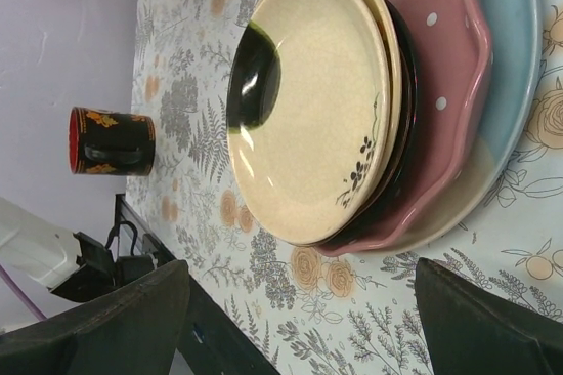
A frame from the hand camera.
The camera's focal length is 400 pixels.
- Please say distance from gripper finger tip until the plate near (x=308, y=112).
- around 13 cm
